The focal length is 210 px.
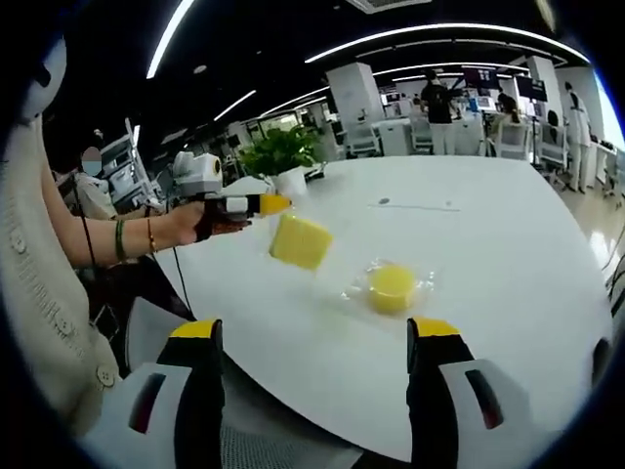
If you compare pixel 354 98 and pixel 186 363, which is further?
pixel 354 98

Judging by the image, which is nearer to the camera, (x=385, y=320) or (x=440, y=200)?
(x=385, y=320)

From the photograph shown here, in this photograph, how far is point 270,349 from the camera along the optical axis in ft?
1.010

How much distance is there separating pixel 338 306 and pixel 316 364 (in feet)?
0.389

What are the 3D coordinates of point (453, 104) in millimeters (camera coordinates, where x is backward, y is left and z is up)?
(-1928, -1914, 1742)

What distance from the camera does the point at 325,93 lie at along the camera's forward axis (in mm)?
4798

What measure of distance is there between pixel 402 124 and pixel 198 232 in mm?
3264

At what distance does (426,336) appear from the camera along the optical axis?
81 millimetres

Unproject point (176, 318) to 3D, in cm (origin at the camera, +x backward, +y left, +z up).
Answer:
(-35.0, 30.5, -19.3)

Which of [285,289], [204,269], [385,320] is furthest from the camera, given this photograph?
[204,269]

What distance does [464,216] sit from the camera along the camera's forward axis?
0.440 meters

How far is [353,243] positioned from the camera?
504 millimetres

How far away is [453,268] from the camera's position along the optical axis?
328 mm

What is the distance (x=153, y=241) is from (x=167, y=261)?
71.2cm

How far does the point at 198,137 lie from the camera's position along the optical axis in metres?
4.818

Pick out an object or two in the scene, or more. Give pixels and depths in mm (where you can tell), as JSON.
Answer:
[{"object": "potted plant", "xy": [279, 156], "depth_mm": 747}, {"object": "white table", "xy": [508, 254]}]

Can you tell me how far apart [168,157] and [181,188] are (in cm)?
609.2

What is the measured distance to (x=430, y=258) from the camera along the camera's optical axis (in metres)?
0.374
